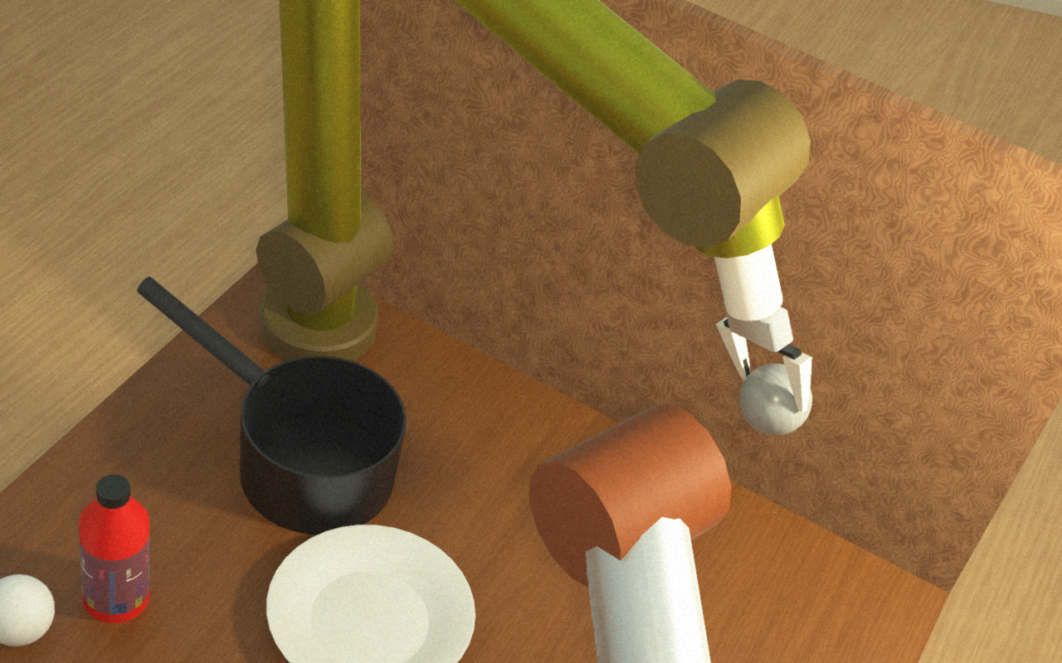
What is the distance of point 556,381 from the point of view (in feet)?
6.98

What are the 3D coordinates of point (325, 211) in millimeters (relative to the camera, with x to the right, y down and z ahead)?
(-219, -128, 1742)

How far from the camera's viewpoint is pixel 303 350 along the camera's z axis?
6.036 ft

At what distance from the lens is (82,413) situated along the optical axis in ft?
8.54

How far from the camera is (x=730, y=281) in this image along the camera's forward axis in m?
1.41

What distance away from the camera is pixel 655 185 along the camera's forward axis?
53.29 inches

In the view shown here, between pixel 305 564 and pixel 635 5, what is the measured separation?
0.68m

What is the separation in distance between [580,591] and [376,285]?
647 mm

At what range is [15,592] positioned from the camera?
4.955 ft

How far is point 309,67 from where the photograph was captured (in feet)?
5.34

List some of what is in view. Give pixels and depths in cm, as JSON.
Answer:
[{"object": "ball", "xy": [24, 610], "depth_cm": 150.6}]

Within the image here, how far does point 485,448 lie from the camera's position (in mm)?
1818

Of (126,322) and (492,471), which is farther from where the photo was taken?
(126,322)

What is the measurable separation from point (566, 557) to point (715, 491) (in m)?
0.12

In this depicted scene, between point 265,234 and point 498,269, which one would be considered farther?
point 498,269

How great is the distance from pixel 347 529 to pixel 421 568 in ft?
0.28

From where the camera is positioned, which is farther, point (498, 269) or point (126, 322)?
point (126, 322)

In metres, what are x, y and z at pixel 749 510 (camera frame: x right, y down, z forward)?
(0.243, 0.199, 1.817)
